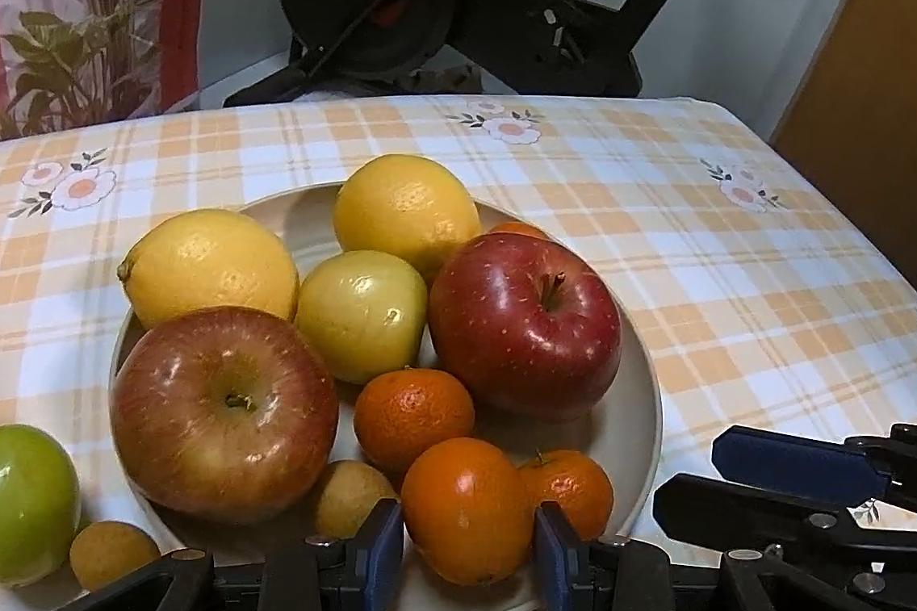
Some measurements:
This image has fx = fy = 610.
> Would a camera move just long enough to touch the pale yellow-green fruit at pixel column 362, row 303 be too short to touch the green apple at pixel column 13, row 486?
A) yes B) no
B)
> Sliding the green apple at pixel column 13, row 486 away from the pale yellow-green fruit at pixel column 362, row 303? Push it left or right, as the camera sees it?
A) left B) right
A)
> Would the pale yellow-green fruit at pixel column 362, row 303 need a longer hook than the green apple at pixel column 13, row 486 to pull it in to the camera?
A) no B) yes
B)
